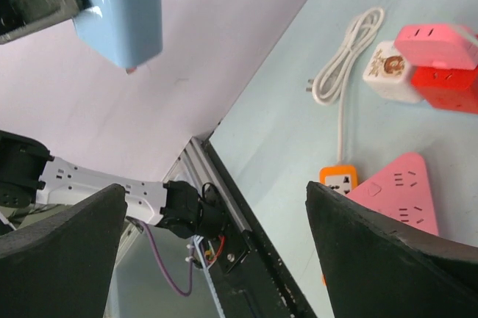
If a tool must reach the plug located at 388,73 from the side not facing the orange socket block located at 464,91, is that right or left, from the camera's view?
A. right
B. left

B

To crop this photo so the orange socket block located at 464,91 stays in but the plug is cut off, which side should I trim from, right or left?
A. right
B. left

B

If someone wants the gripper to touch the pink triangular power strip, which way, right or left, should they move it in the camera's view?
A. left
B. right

B

